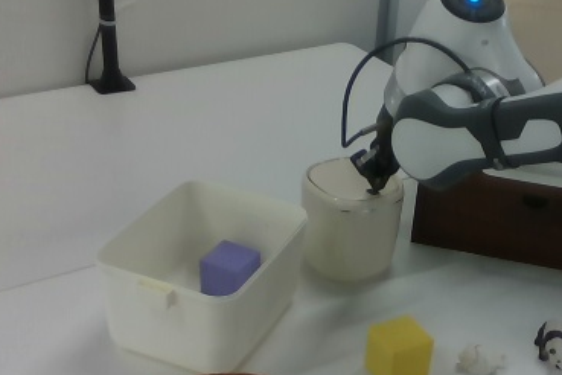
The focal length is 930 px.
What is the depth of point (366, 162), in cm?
115.5
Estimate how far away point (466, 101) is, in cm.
92.3
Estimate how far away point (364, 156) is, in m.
1.152
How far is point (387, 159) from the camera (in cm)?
116.8
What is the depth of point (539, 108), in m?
0.810
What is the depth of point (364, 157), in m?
1.151
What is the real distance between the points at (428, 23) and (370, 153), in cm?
22.8
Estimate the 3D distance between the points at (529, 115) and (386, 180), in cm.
43.3
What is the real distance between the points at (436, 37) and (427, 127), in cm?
11.3
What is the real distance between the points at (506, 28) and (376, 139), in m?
0.242
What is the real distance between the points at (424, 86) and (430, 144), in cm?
13.3
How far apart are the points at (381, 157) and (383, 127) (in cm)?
4.9
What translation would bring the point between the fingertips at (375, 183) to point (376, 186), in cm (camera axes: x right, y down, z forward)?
0.2, 0.5, -1.3
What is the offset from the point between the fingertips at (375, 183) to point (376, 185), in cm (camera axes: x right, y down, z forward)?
0.2, 0.3, -1.5
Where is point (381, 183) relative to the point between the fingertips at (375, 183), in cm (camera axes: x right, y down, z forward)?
0.8, 0.2, -2.2
